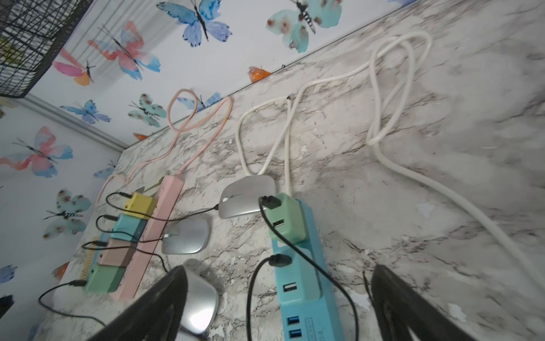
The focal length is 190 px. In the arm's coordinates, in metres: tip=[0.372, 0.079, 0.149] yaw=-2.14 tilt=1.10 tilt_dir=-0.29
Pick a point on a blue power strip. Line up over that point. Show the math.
Blue power strip: pixel (317, 314)
Spot straight below the gripper: (338, 289)
Gap right in the image ≈ -0.015 m
Gap up in the image ≈ -0.019 m
Image right, in the arm's axes = (cos(yaw), sin(yaw)) = (cos(-2.14), sin(-2.14)) = (-0.539, -0.842)
Image up, in the arm's axes = (-sin(yaw), cos(yaw)) = (0.842, -0.539)
Move = gap right × image right + gap up × image up = -0.015 × (-0.539, -0.842) + (-0.019) × (0.842, -0.539) = (-0.008, 0.023) m
Target = tip + move = (0.372, 0.079) + (-0.008, 0.023) = (0.364, 0.102) m
Distance to move = √((-0.008)² + 0.023²) = 0.024 m
Lined up to begin with (within 0.02 m)? 0.024 ≥ 0.02, so no
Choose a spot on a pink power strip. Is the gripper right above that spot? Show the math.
Pink power strip: pixel (169, 195)
Spot straight below the gripper: (338, 289)
Gap right in the image ≈ -0.326 m
Gap up in the image ≈ 0.166 m
Image right, in the arm's axes = (cos(yaw), sin(yaw)) = (cos(-2.14), sin(-2.14)) = (-0.539, -0.842)
Image up, in the arm's axes = (-sin(yaw), cos(yaw)) = (0.842, -0.539)
Move = gap right × image right + gap up × image up = -0.326 × (-0.539, -0.842) + 0.166 × (0.842, -0.539) = (0.315, 0.185) m
Target = tip + move = (0.372, 0.079) + (0.315, 0.185) = (0.687, 0.264) m
Distance to move = √(0.315² + 0.185²) = 0.365 m
Lined up (within 0.02 m)? 0.365 ≥ 0.02, so no
